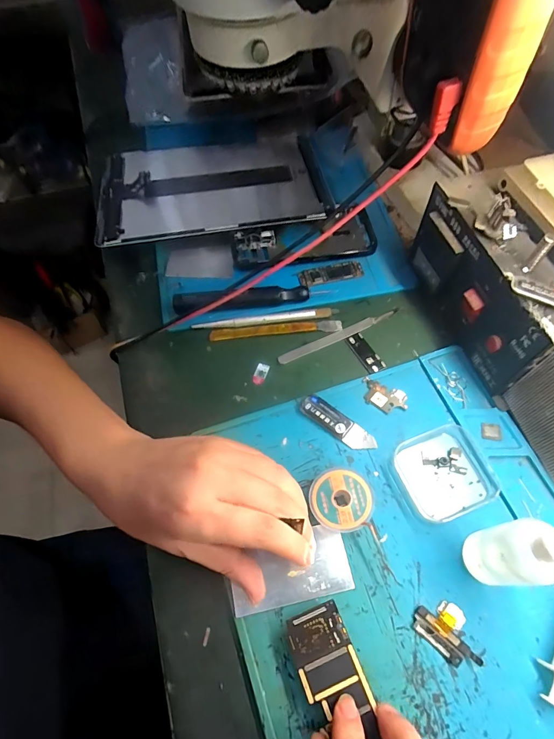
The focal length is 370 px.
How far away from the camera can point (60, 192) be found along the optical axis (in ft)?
2.893

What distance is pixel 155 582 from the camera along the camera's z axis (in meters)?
0.235

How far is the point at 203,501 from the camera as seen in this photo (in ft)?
0.635

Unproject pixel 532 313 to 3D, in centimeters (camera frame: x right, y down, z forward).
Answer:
(16.7, -3.4, 23.8)

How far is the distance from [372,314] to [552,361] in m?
0.152

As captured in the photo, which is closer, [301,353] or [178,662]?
[178,662]

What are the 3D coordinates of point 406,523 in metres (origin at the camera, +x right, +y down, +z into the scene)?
(0.094, 0.112, 0.247)

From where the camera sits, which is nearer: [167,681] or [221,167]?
[167,681]

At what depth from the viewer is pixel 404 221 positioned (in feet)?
1.378

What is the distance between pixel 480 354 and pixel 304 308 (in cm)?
15.7

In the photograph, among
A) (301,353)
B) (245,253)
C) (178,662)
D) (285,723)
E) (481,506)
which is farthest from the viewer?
(245,253)

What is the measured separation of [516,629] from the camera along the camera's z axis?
208 millimetres

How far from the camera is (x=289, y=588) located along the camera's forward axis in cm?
22.7

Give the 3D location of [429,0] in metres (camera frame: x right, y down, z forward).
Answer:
(0.086, -0.202, 0.229)

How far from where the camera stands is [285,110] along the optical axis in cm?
48.8

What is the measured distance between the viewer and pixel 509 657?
0.201m

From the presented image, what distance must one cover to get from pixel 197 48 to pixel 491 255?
27.5 centimetres

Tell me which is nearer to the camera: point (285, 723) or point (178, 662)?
point (285, 723)

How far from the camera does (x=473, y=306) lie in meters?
0.284

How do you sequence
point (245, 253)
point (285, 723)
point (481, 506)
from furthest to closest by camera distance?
point (245, 253)
point (481, 506)
point (285, 723)

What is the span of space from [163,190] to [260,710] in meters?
0.470

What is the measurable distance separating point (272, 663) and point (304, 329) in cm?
25.8

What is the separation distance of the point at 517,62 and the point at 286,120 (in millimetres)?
352
